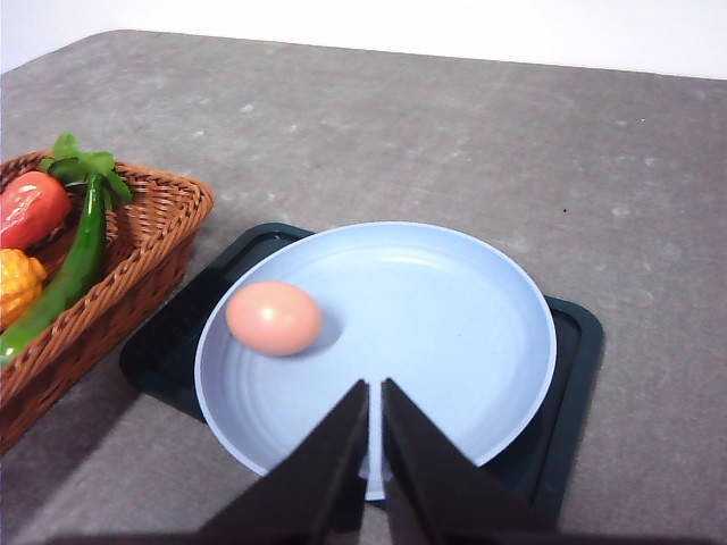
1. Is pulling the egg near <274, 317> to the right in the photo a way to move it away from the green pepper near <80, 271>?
yes
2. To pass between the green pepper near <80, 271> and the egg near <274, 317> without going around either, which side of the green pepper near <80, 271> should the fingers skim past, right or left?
right
